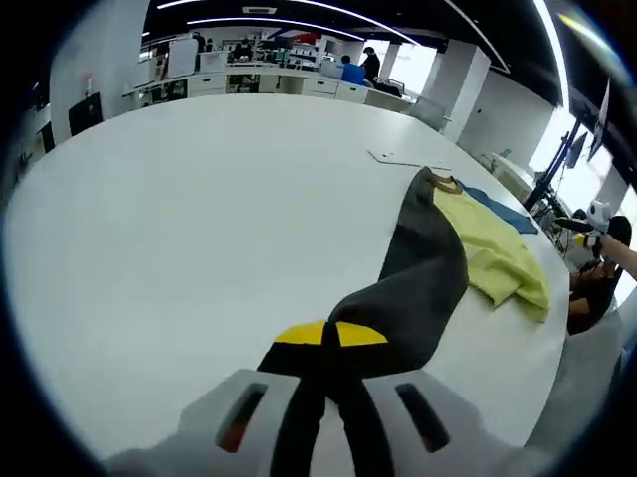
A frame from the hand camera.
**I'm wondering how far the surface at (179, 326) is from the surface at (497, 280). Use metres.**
Looks like 0.380 m.

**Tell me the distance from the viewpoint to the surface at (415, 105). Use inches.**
The camera is 92.6 in from the surface at (415, 105).

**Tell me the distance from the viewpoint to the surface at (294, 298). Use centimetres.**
17.3 cm, roughly.

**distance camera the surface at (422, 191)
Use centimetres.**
That's 34.7 cm.

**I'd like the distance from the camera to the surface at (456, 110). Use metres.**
The surface at (456, 110) sits about 3.119 m away.

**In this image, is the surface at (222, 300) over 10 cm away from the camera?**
Yes

